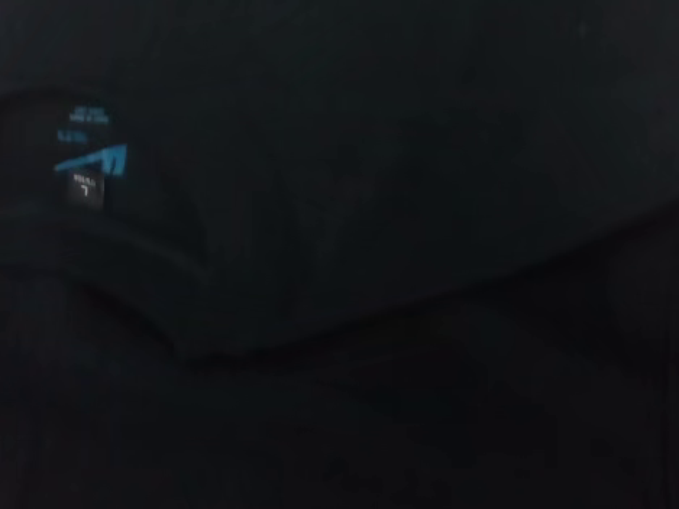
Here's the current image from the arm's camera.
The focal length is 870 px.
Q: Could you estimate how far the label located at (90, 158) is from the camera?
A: ~36.0 centimetres.
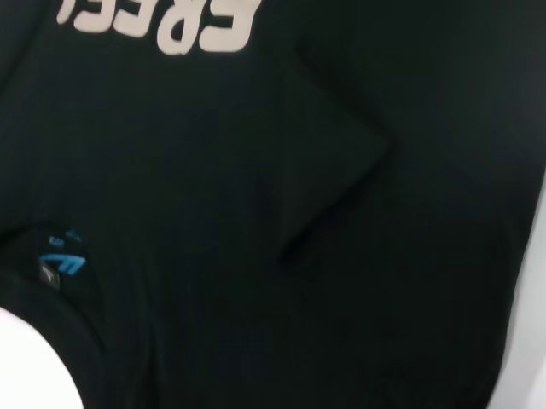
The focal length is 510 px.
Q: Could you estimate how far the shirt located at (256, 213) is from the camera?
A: ~24.8 centimetres.
